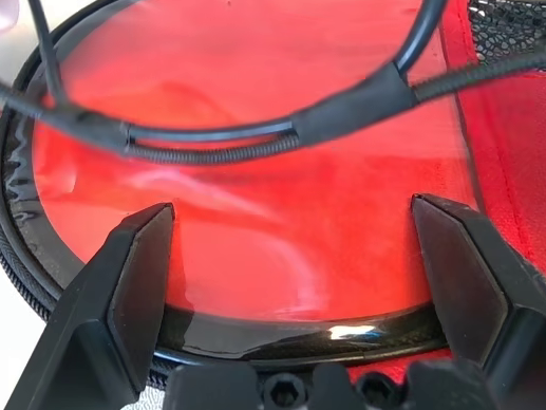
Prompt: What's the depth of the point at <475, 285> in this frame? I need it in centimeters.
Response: 8.5 centimeters or so.

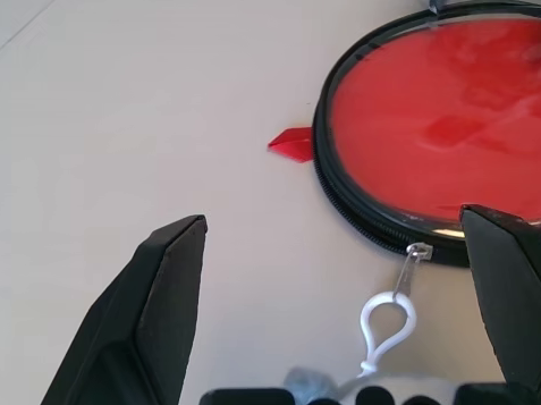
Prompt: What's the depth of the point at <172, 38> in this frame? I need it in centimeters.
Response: 36.9 centimeters or so.

